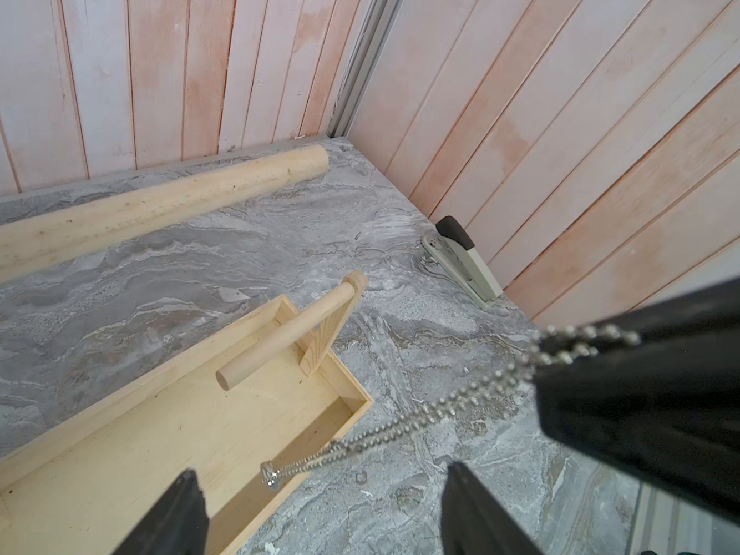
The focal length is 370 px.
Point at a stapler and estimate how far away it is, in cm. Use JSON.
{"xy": [452, 248], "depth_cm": 60.2}
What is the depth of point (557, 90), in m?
0.531
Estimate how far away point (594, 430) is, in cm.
6.9
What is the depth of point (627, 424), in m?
0.065
